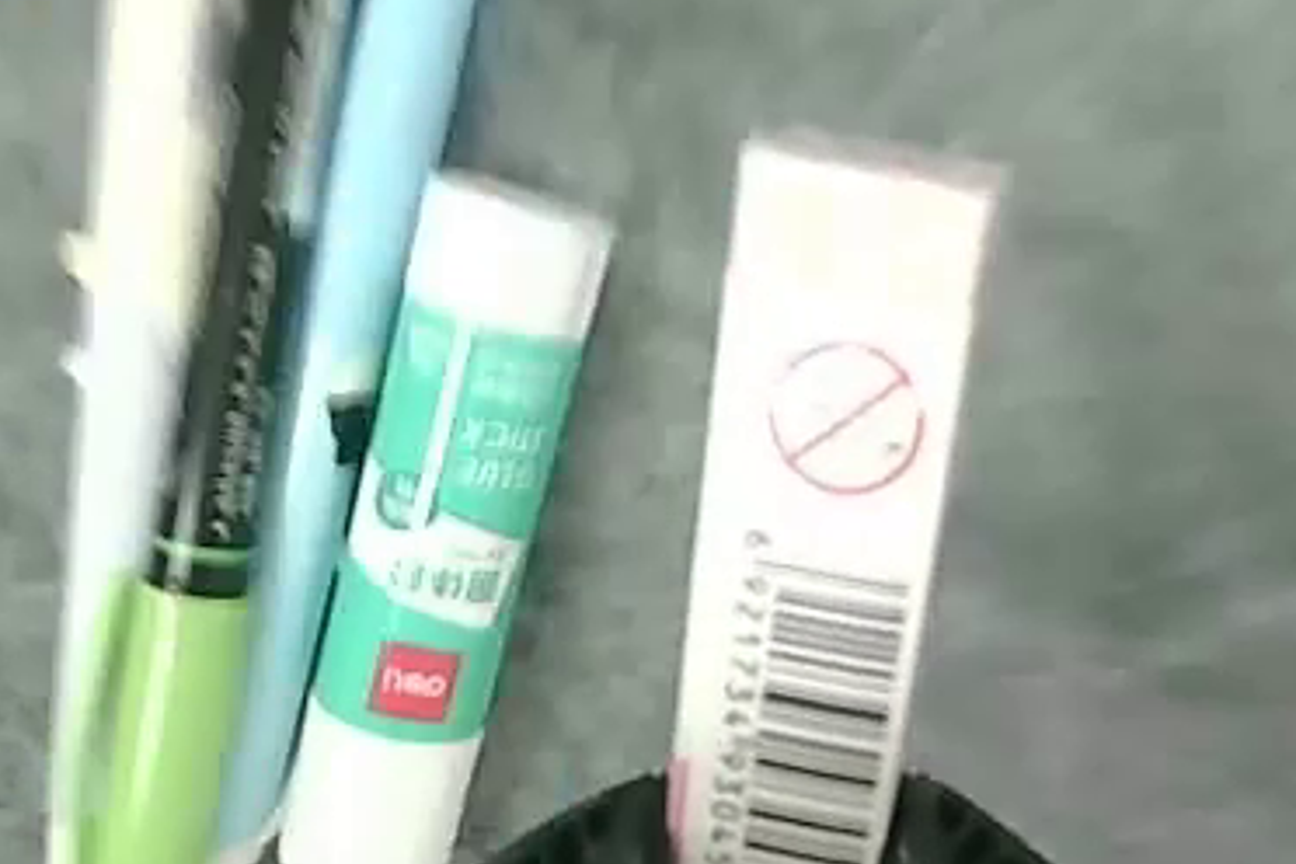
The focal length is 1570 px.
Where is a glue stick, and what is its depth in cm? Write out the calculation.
Pixel: (444, 534)
Edges: (350, 526), (523, 566)
Apparent span = √((523 - 350)² + (566 - 526)²) = 178 px
True span ≈ 1.9 cm
Distance from the camera = focal length × true span / apparent span = 1570 × 1.9 / 178 = 16.8 cm
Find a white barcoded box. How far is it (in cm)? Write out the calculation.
Pixel: (827, 590)
Edges: (694, 548), (927, 587)
Apparent span = √((927 - 694)² + (587 - 548)²) = 236 px
True span ≈ 1.8 cm
Distance from the camera = focal length × true span / apparent span = 1570 × 1.8 / 236 = 12.0 cm
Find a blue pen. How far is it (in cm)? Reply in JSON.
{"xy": [419, 64], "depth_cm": 16.9}
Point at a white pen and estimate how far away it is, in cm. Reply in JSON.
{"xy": [141, 168], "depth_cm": 16.8}
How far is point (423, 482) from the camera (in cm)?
17.3
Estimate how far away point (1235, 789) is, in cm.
20.6
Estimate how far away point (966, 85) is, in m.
0.17
